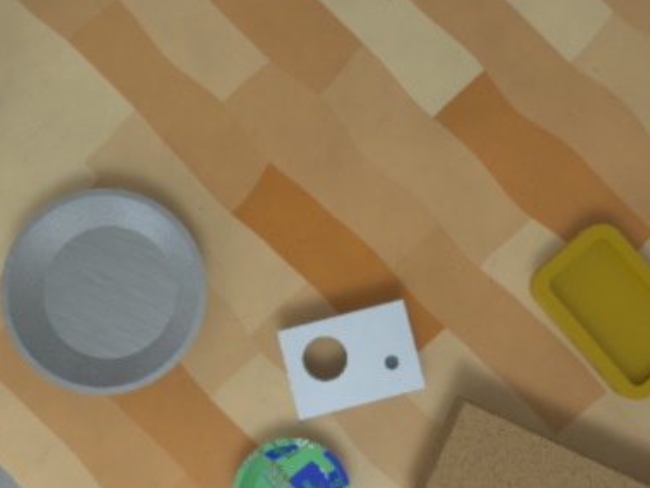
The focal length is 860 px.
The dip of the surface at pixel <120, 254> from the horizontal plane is 0 deg.
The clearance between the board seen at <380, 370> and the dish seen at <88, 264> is 40 millimetres.
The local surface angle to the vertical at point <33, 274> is 50 deg.
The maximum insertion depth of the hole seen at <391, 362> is 10 millimetres.
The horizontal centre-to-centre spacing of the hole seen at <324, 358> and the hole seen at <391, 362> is 35 millimetres.
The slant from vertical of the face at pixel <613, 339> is 90 deg.
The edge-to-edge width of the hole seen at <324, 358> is 24 millimetres.
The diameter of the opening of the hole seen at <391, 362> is 8 millimetres.
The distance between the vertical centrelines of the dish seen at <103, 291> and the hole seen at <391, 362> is 155 millimetres.
